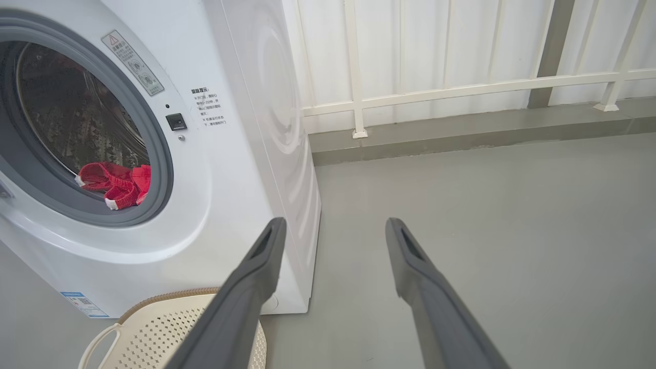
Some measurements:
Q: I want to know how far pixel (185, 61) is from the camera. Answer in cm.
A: 28.5 cm
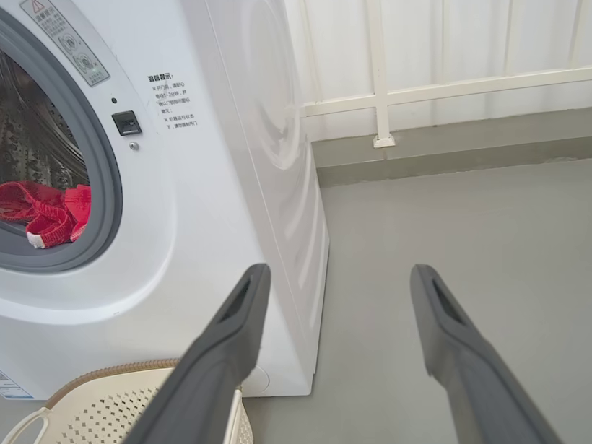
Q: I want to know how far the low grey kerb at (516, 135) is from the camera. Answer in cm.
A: 100.4 cm
